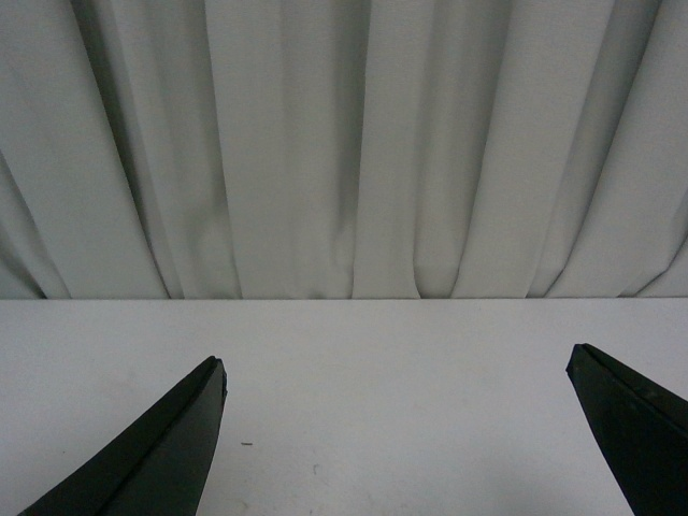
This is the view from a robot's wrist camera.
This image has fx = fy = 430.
The photo places the spot at (195, 281) at a depth of fifty-five centimetres.
The photo places the spot at (258, 115) at a depth of forty-one centimetres.
Between the spot at (319, 215) and the spot at (226, 300), the object deeper in the scene is the spot at (226, 300).
Looking at the spot at (32, 98) and the spot at (560, 269), the one further back is the spot at (560, 269).
